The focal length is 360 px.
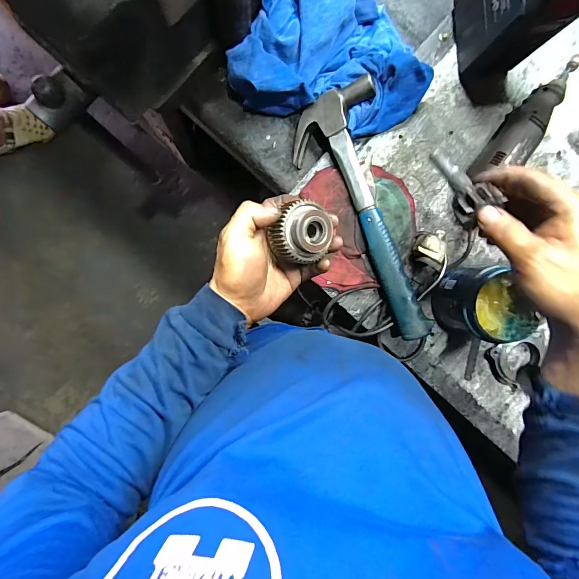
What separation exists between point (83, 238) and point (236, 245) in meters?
1.241

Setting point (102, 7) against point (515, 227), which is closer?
point (102, 7)

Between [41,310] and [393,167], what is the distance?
4.477 feet

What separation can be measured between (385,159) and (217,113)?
0.242 meters

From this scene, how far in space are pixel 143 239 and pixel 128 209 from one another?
0.114 metres

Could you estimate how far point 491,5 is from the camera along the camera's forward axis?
1.331 feet

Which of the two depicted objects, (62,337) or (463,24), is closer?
(463,24)

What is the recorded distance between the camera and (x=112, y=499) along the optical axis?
313mm

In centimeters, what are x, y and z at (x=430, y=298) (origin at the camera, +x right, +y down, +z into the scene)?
(19.7, 1.3, 50.7)

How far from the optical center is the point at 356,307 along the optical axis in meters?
0.503

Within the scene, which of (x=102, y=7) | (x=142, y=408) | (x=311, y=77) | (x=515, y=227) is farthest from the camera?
(x=311, y=77)

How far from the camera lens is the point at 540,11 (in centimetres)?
37.0

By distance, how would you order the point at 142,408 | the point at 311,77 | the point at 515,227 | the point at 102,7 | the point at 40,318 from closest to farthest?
the point at 102,7 → the point at 515,227 → the point at 142,408 → the point at 311,77 → the point at 40,318

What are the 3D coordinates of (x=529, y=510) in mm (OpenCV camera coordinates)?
(223, 205, 338)

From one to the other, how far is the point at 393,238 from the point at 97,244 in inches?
47.35

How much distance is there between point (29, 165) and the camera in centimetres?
128.2

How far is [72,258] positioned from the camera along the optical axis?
4.410 ft

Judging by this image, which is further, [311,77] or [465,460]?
[311,77]

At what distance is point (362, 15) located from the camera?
1.482 ft

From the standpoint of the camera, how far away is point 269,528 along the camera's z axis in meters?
0.195

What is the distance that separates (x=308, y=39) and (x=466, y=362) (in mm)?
468

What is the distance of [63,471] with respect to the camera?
0.304m

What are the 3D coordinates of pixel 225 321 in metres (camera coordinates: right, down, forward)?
(-0.062, 0.031, 0.350)
